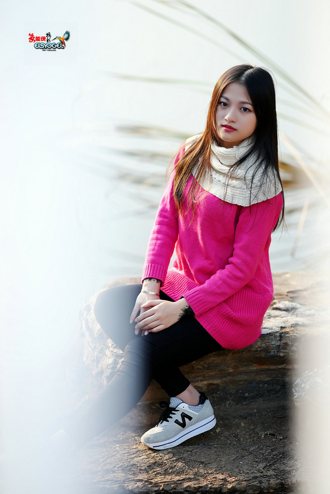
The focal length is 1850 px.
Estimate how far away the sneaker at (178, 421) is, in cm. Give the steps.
Edges: (141, 440), (211, 405)
Real size across the line of sight: about 22.2 cm
Apparent size = sqrt((211 - 141)^2 + (440 - 405)^2) = 78 px
Distance from the camera = focal length * real size / apparent size = 1850 * 22.2 / 78 = 526.5 cm
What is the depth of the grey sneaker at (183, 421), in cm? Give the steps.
Edges: (140, 440), (211, 405)
Real size across the line of sight: about 22.3 cm
Apparent size = sqrt((211 - 140)^2 + (440 - 405)^2) = 79 px
Distance from the camera = focal length * real size / apparent size = 1850 * 22.3 / 79 = 522.2 cm
